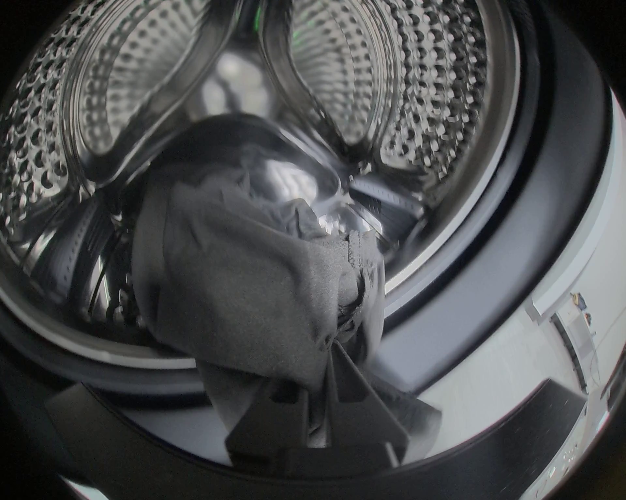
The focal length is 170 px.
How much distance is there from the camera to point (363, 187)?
0.257 meters

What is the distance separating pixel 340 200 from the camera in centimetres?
33.5

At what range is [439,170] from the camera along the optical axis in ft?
0.630

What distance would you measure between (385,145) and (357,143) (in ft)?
0.173

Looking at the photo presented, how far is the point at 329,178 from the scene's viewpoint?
0.299m

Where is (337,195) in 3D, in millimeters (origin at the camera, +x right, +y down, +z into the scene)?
(50, -109, 329)

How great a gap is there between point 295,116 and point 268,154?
66 mm

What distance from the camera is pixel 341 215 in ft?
1.081

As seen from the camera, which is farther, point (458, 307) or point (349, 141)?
point (349, 141)

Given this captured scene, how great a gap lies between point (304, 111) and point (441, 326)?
0.282 m

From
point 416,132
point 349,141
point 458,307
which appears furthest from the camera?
point 349,141

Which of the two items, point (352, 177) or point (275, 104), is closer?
point (275, 104)

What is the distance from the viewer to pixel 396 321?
0.114 meters

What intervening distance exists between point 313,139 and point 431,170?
184mm

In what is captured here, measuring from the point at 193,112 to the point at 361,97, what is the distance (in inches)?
10.71

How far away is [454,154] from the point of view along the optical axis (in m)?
0.165

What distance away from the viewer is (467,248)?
0.323ft

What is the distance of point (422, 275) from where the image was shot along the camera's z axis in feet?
0.388

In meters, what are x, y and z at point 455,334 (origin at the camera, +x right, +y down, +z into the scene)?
(0.101, 0.060, 0.089)

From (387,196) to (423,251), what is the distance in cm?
12.7

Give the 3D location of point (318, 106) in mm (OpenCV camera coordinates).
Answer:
(8, -203, 194)

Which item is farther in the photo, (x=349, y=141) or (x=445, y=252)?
(x=349, y=141)

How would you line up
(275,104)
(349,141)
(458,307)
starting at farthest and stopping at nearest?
(349,141), (275,104), (458,307)
